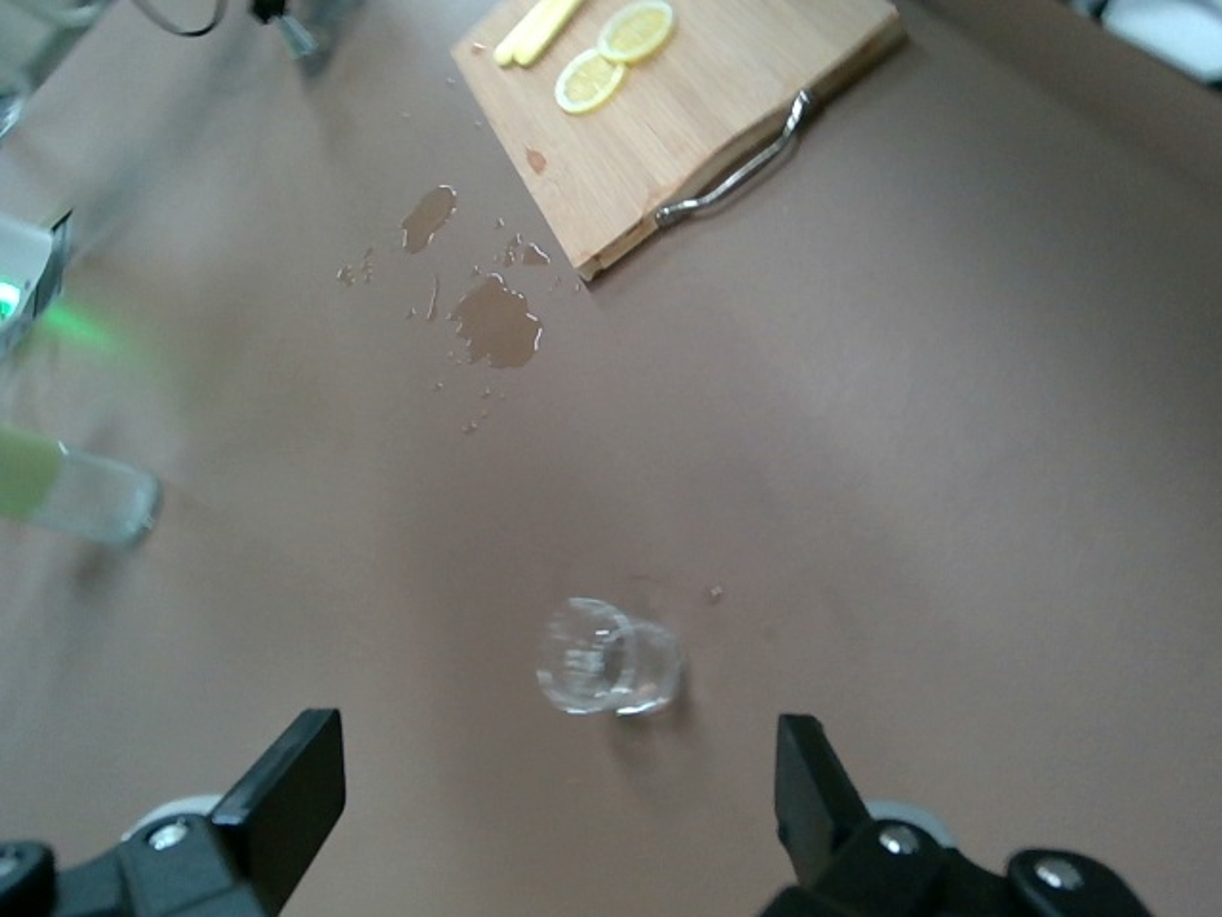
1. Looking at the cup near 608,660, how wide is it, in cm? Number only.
5.3
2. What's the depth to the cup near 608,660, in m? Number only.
0.382
